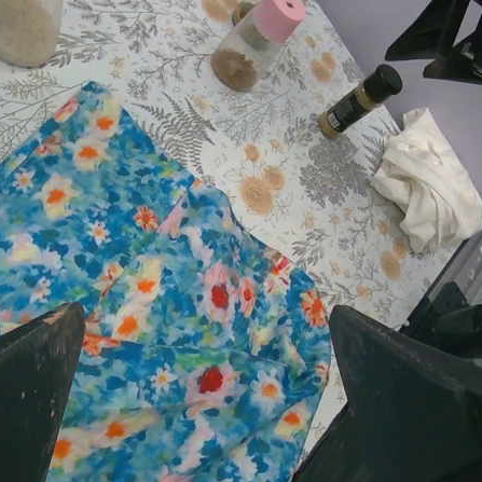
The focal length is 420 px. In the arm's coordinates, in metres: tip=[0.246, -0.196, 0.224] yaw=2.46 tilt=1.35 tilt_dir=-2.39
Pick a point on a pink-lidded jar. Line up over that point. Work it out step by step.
Pink-lidded jar: pixel (246, 54)
Going straight down, the gripper lands at: (71, 384)
Offset right in the picture: about 0.128 m
Offset up in the picture: about 0.361 m
Picture right, in the arm's axes = (cos(yaw), sin(yaw)) = (cos(2.46), sin(2.46)) = (-0.777, 0.630)
Picture up, in the arm's axes = (-sin(yaw), cos(yaw)) = (-0.630, -0.777)
Move = offset right * picture right + offset up * picture up = 0.128 * (-0.777, 0.630) + 0.361 * (-0.630, -0.777) = (-0.327, -0.200) m
Target = tip + move = (0.246, -0.196) + (-0.327, -0.200) = (-0.081, -0.396) m
Length of the move = sqrt((-0.327)^2 + (-0.200)^2) = 0.383 m
Lined up before moving (within 0.02 m)? 0.383 >= 0.02, so no
